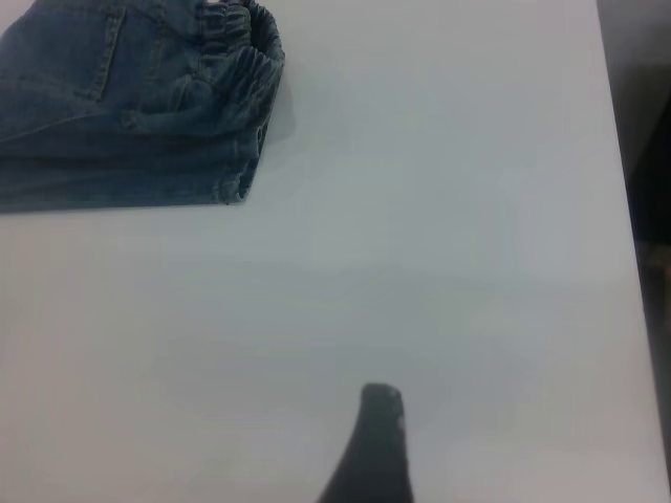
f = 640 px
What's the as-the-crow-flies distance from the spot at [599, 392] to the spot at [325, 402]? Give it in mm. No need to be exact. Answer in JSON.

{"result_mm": 180}

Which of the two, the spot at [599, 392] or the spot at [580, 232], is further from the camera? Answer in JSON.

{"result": "spot at [580, 232]"}

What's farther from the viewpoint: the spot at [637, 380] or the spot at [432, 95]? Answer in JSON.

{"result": "spot at [432, 95]"}

